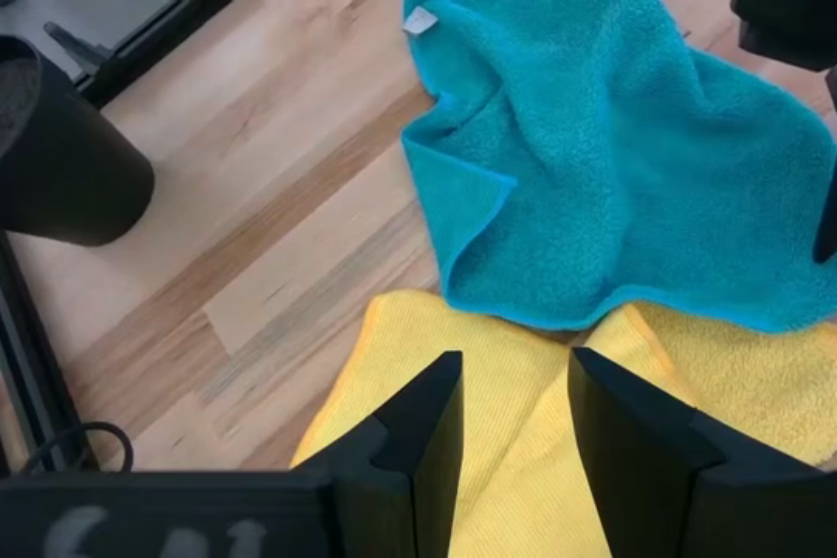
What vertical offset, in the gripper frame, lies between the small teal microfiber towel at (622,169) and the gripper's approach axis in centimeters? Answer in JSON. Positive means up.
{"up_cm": 2.1}
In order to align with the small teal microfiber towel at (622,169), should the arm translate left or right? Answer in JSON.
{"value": "right"}
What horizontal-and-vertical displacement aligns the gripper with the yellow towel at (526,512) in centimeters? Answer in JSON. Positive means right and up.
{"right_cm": 1.7, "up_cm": -12.3}
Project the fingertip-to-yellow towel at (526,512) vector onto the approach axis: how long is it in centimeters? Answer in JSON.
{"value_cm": 8.5}
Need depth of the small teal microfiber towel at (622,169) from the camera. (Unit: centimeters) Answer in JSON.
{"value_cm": 27.4}
